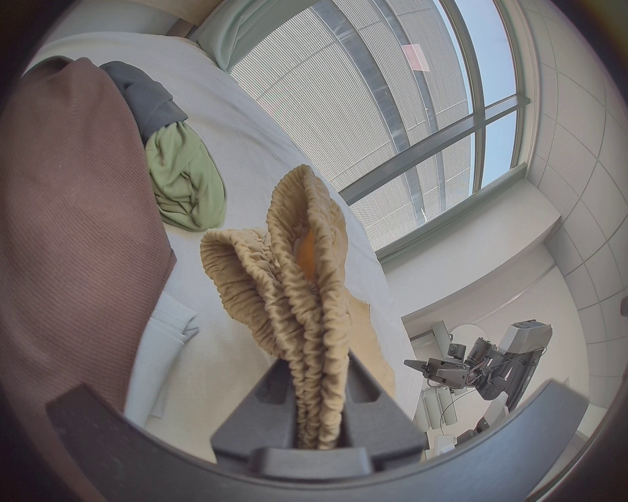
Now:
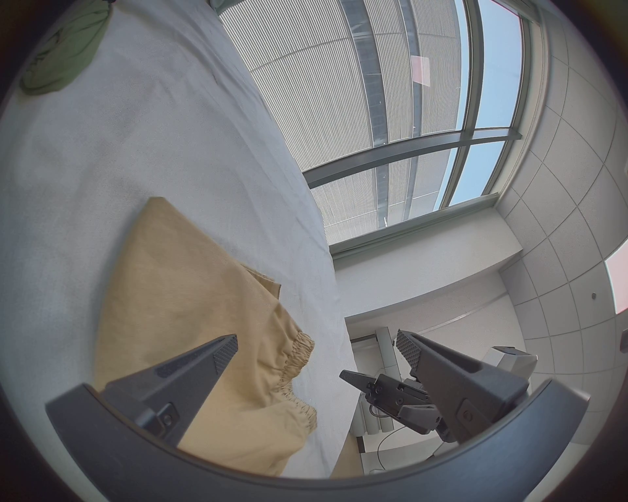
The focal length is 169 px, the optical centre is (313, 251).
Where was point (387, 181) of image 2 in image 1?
[417, 181]
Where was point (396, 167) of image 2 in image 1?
[423, 165]
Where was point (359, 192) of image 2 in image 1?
[393, 196]
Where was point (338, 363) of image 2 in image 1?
[402, 354]
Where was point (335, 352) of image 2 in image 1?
[399, 345]
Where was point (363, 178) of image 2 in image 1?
[394, 184]
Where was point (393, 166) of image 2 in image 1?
[420, 165]
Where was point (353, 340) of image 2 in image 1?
[413, 338]
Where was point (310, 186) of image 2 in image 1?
[348, 204]
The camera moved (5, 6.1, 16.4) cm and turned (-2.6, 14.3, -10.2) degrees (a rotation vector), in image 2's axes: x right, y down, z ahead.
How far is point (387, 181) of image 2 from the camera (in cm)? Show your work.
In image 1: (417, 181)
Lens distortion: too large to triangulate
Depth ≈ 147.6 cm
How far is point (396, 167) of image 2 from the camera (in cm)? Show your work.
In image 1: (423, 165)
Lens distortion: too large to triangulate
Depth ≈ 134.6 cm
